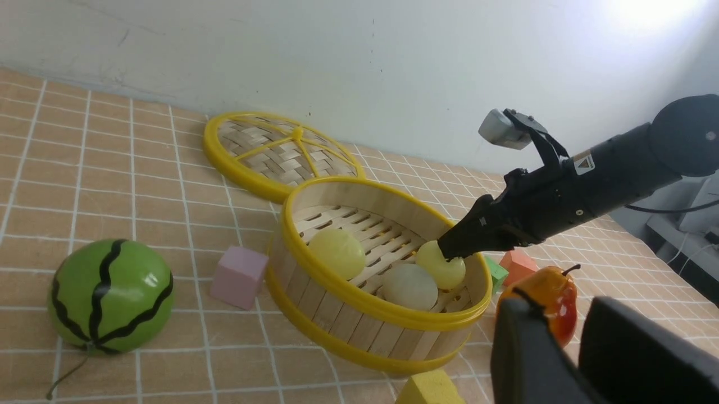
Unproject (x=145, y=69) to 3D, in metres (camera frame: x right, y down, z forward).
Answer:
(-0.288, -0.185, 0.678)

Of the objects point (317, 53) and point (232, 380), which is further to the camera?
point (317, 53)

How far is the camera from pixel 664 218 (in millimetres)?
1302

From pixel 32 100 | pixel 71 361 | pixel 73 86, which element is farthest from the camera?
pixel 73 86

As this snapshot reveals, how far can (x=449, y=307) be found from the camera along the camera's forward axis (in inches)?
19.89

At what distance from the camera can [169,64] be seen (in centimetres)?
68.5

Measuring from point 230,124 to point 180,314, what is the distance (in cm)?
34.7

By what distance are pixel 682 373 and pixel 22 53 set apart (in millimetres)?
740

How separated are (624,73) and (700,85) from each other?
0.240 m

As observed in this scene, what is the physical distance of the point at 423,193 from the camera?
796 millimetres

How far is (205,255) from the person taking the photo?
0.473 m

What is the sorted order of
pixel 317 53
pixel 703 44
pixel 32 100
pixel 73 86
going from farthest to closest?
pixel 703 44, pixel 317 53, pixel 73 86, pixel 32 100

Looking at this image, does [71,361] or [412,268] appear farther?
[412,268]

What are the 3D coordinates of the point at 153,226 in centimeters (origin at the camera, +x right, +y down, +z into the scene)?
(-19.6, 1.8, 47.9)

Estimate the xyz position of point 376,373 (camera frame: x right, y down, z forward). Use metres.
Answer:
(0.012, 0.139, 0.428)

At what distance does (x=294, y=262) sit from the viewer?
1.413 ft

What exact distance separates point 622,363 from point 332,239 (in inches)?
14.94

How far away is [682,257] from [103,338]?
1.323 metres

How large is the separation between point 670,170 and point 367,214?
1.042ft

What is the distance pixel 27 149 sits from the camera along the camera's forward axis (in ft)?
1.650

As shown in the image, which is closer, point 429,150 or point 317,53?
point 317,53

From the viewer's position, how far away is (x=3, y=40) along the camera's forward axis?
603 millimetres

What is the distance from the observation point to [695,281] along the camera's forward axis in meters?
1.209
